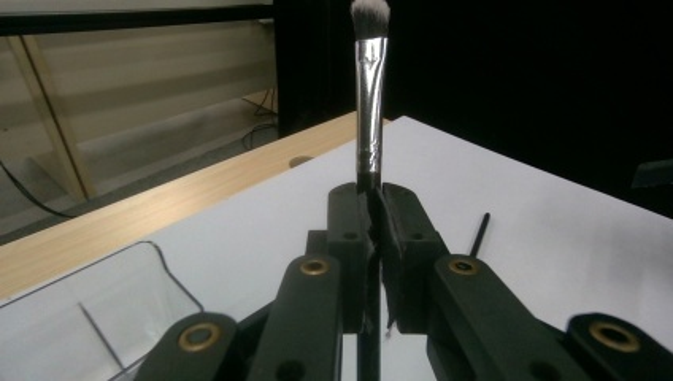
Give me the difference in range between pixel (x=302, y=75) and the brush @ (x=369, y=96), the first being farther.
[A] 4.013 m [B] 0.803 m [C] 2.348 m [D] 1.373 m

[D]

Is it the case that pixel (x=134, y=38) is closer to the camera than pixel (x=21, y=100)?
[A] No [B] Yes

[A]

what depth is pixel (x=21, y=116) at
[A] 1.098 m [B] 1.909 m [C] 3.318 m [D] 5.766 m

[A]

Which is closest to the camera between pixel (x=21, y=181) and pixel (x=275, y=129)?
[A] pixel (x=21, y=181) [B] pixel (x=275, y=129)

[A]

